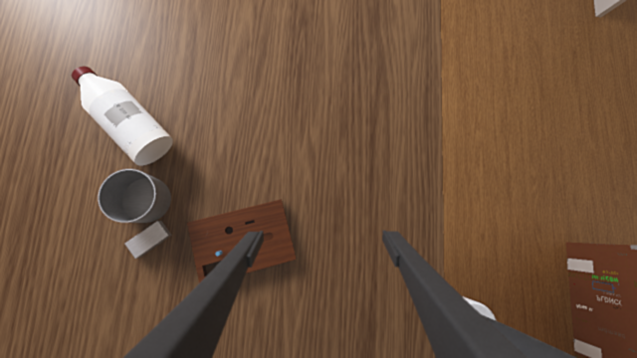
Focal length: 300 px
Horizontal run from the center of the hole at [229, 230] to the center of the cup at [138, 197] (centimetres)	14.1
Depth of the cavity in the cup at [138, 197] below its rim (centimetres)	5.9
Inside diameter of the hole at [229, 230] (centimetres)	1.2
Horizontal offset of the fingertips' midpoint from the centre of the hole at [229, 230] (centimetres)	10.2
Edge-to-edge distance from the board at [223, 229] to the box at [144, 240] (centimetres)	3.1
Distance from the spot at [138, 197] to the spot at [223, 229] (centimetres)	14.4
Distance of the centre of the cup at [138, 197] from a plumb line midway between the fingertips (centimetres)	24.0
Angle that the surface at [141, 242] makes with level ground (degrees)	0
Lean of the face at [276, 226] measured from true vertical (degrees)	90
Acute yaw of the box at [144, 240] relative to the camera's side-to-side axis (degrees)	38
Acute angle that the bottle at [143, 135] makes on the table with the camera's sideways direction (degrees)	46
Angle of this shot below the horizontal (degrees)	78
